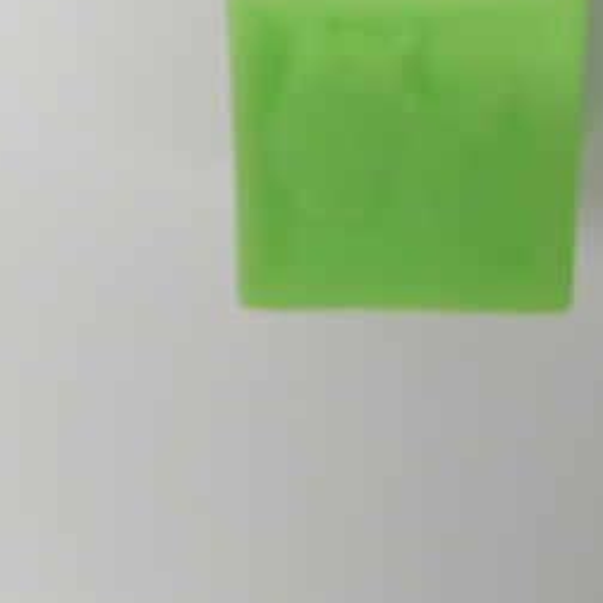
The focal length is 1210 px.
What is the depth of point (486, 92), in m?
0.186
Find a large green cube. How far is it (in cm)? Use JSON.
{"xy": [405, 65], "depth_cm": 18.5}
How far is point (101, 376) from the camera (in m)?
0.257
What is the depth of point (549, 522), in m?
0.266
